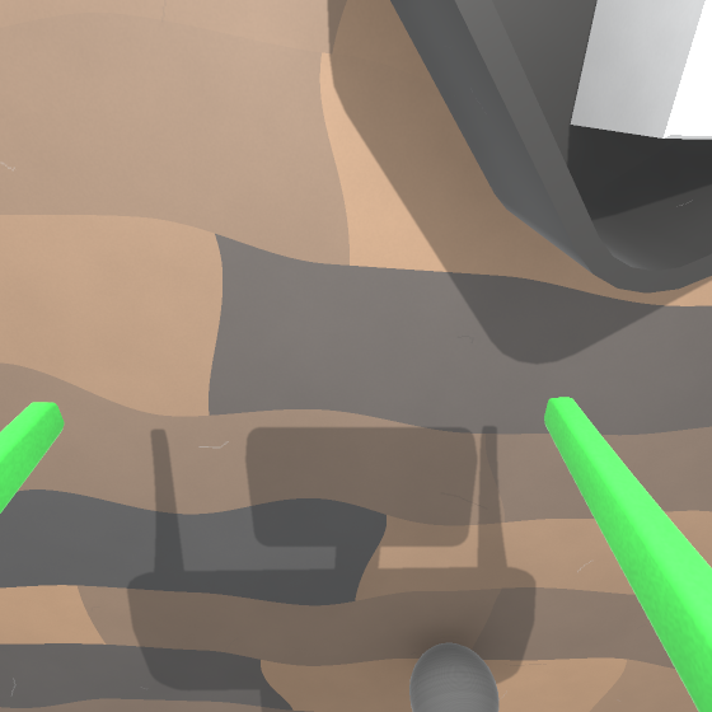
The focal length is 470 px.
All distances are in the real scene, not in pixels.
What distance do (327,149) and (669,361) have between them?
136 mm

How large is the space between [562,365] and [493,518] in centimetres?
7.7

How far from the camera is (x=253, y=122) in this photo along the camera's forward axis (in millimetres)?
127

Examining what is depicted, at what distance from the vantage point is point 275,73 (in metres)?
0.122

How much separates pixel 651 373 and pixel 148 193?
0.577 feet

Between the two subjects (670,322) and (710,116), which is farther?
(670,322)

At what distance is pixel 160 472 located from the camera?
0.615 ft

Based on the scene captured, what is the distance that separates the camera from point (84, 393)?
0.169 meters

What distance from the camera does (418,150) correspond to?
0.131m

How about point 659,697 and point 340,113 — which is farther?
point 659,697

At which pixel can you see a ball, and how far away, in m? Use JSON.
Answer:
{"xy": [453, 682], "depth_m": 0.218}

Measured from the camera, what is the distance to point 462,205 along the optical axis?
13.9cm

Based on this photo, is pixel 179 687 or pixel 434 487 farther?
pixel 179 687

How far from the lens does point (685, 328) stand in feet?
0.524

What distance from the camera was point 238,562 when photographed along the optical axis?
21.4 cm

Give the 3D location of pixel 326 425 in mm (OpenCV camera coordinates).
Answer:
(-11, 26, 177)

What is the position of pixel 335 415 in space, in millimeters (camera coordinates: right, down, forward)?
(-8, 22, 175)

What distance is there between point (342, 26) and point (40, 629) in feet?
0.963
